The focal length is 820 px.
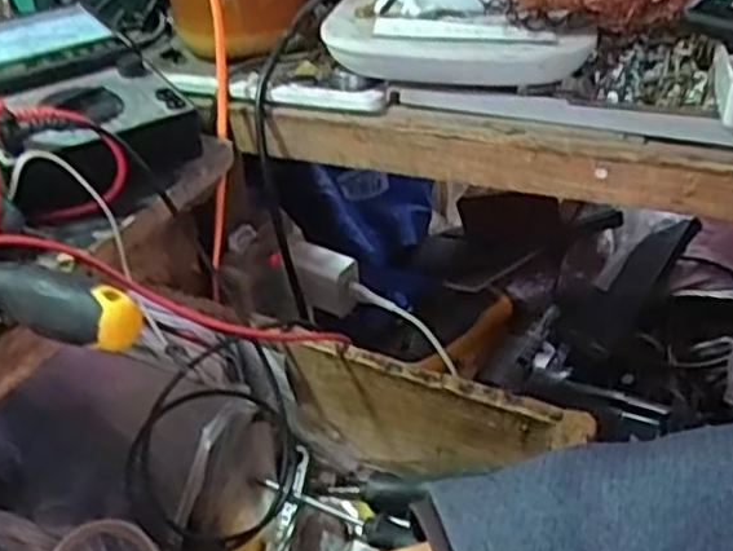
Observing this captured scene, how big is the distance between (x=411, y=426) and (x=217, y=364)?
0.118 m

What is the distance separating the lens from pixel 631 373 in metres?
0.789

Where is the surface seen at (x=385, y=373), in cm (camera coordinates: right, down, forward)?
(1.1, 5.4, 45.4)

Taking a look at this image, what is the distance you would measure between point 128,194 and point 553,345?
483 millimetres

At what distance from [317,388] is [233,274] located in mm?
128

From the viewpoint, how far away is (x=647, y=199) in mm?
452

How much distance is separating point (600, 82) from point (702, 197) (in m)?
0.096

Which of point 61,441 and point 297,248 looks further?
point 297,248

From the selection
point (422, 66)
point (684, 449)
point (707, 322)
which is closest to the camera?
point (684, 449)

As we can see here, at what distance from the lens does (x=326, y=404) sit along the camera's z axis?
48.7 cm

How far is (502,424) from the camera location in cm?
43.4

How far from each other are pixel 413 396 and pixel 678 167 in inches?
7.40

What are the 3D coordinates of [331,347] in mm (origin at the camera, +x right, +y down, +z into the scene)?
(-19, 40, 462)

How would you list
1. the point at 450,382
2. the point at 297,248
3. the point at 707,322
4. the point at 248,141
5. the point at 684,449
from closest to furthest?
the point at 684,449 → the point at 450,382 → the point at 248,141 → the point at 297,248 → the point at 707,322

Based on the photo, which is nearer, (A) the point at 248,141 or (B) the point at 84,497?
(B) the point at 84,497

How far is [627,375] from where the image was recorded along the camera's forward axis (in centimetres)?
78.9

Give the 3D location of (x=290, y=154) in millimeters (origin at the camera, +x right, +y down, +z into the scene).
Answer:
(-48, -77, 529)

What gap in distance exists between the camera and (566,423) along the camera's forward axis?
0.412m

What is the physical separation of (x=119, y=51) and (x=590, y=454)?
0.345m

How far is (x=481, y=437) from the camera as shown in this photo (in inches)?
17.58

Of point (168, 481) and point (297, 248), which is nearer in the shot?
point (168, 481)

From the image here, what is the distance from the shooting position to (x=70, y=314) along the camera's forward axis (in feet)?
1.115

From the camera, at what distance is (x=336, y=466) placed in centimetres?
49.4
